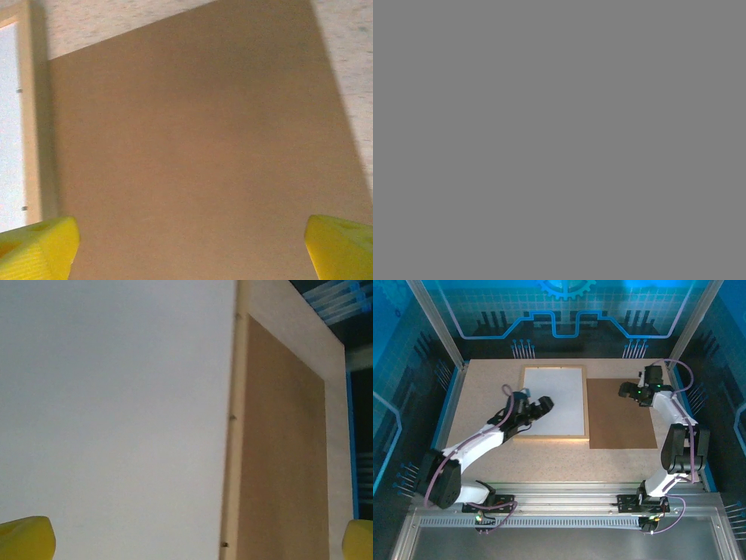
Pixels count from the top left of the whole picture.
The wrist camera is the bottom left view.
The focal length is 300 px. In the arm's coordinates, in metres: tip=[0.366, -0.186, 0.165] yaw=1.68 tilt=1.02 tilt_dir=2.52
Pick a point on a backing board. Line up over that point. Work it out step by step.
Backing board: pixel (284, 473)
Going straight down, the gripper lands at: (31, 510)
Offset right in the picture ≈ 0.344 m
Offset up in the picture ≈ 0.040 m
Picture right, in the arm's axes = (cos(yaw), sin(yaw)) = (cos(1.68), sin(1.68)) = (-0.109, 0.994)
Picture up, in the arm's axes = (-sin(yaw), cos(yaw)) = (-0.994, -0.109)
Move = offset right × picture right + offset up × picture up = 0.344 × (-0.109, 0.994) + 0.040 × (-0.994, -0.109) = (-0.077, 0.338) m
Target = tip + move = (0.366, -0.186) + (-0.077, 0.338) = (0.289, 0.152) m
Length of the move = √((-0.077)² + 0.338²) = 0.347 m
Lined up before the move (within 0.02 m)? 0.347 ≥ 0.02, so no
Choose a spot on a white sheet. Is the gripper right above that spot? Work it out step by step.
White sheet: pixel (88, 398)
Going straight down, the gripper lands at: (31, 510)
Offset right in the picture ≈ 0.033 m
Offset up in the picture ≈ 0.086 m
Picture right, in the arm's axes = (cos(yaw), sin(yaw)) = (cos(1.68), sin(1.68)) = (-0.109, 0.994)
Picture up, in the arm's axes = (-sin(yaw), cos(yaw)) = (-0.994, -0.109)
Move = offset right × picture right + offset up × picture up = 0.033 × (-0.109, 0.994) + 0.086 × (-0.994, -0.109) = (-0.089, 0.023) m
Target = tip + move = (0.366, -0.186) + (-0.089, 0.023) = (0.277, -0.163) m
Length of the move = √((-0.089)² + 0.023²) = 0.092 m
Lined up (within 0.02 m)? 0.092 ≥ 0.02, so no
